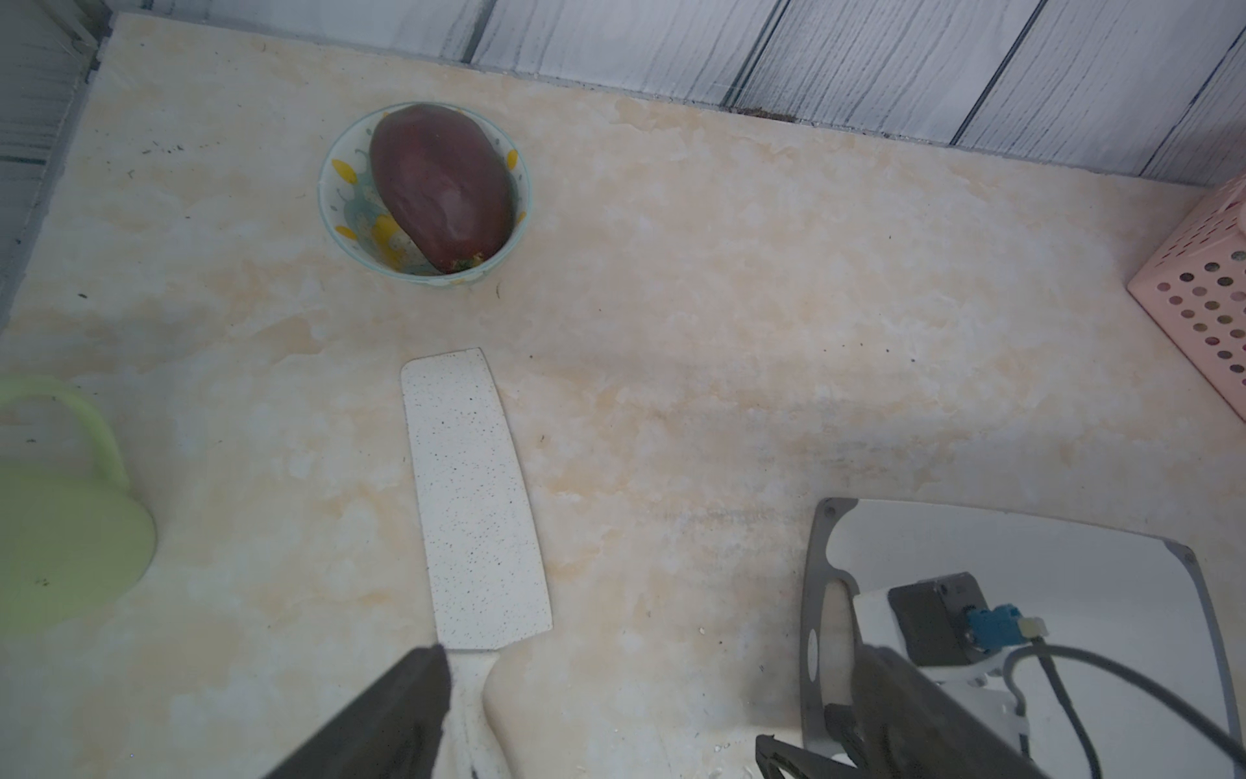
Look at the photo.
Prompt: To slide the bowl at pixel (361,225) to the nearest side edge of the photo, which way should it move, right or left?
Response: Left.

Prompt: If y increases upward from the bottom of the image, is the y of the handle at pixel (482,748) minus the y of the blade positive or negative?
Response: Negative.

Prompt: If I poke the bowl at pixel (361,225) on its right side, will it slide toward the centre of the photo?
Response: No.

